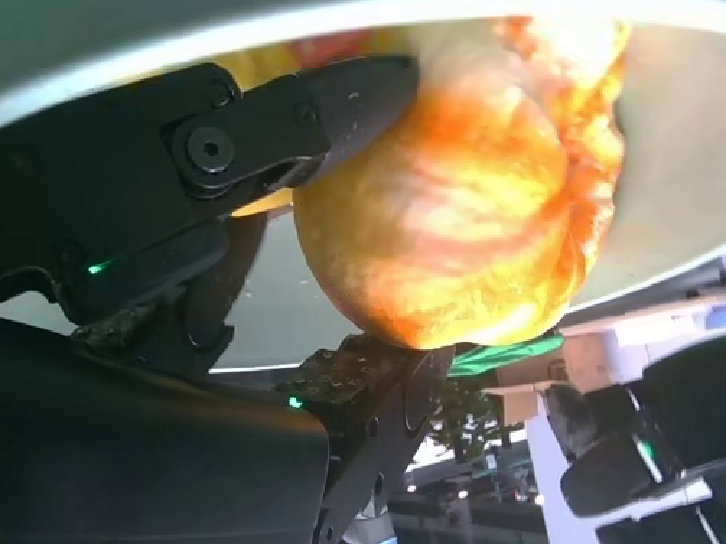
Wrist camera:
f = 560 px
How far is the point at (718, 512) from where the picture was taken? (Unit: cm) No need to be exact. Say it as you would aloud.

twenty centimetres

Tell me if the point at (511, 358) is nearer to the camera than 200 centimetres.

yes

What's the depth of the point at (576, 485) in this frame? (Unit: cm) No need to be exact. Say it as you would aloud.

nineteen centimetres

What is the distance between the camera and the point at (461, 534)? (Unit: cm) No need to be exact. Say it as you would aloud.

four hundred eighty-eight centimetres

What depth would a depth sensor at the camera report for the point at (221, 528)? (Unit: cm) No need to be exact. Say it as you would aloud.

six centimetres

